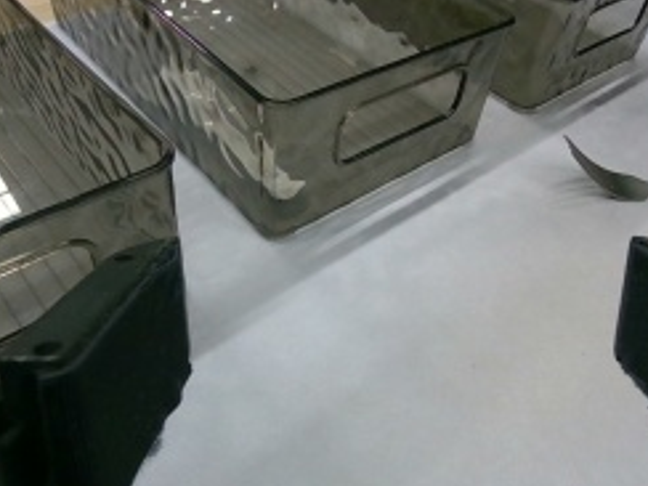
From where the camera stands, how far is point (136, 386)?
3.12 inches

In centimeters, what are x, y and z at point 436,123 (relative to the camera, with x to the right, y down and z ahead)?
(5.9, -6.2, 29.6)

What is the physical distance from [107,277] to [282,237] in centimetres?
19.2

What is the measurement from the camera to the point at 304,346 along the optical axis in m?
0.23

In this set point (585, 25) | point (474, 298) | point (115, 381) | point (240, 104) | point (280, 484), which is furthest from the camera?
point (585, 25)

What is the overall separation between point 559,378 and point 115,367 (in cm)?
20.3

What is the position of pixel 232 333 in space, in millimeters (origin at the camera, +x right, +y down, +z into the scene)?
(-37, 37, 238)

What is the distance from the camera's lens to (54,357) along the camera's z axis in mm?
65

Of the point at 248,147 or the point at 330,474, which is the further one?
the point at 248,147

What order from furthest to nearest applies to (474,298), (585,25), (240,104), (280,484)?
(585,25) > (474,298) > (240,104) > (280,484)

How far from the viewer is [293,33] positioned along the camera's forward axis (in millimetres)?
409

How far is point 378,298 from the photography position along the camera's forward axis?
0.834ft

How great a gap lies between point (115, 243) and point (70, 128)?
0.358 feet

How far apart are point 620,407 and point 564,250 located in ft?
0.28

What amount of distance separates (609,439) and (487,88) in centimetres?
18.5

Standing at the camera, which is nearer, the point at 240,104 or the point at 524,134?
the point at 240,104

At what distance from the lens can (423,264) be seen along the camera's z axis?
27.0 cm

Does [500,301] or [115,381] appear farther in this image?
[500,301]

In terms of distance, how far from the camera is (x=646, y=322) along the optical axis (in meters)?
0.08

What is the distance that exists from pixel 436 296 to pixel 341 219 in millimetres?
62

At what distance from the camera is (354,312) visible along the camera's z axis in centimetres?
24.9

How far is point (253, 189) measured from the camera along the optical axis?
259 millimetres

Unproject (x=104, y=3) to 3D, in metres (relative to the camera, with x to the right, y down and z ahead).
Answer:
(-0.115, -0.126, 0.307)
